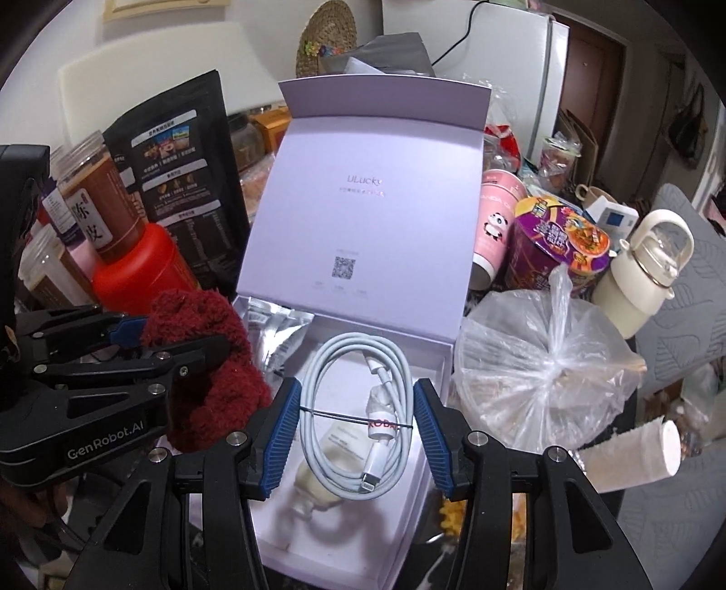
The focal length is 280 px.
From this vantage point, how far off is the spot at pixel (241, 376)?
Roughly 14.1 centimeters
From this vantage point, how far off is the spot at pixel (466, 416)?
Roughly 17.5 centimeters
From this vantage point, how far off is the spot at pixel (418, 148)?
Roughly 24.0 centimeters
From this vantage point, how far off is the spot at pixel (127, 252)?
Roughly 18.8 centimeters
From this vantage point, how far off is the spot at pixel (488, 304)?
Roughly 20.8 centimeters
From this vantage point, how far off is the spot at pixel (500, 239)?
Roughly 29.7 centimeters
